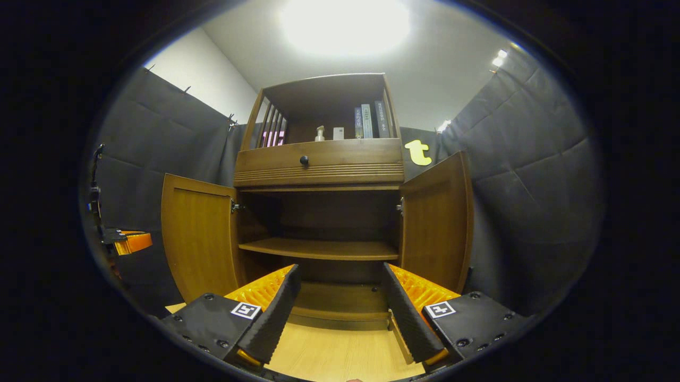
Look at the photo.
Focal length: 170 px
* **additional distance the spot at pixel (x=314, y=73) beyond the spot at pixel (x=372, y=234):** 33.2 in
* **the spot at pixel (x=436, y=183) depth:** 9.9 in
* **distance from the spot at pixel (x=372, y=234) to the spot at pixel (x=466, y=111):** 46.4 in
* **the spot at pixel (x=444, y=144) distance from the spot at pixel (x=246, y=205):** 61.1 in
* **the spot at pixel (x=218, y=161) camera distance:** 40.6 in
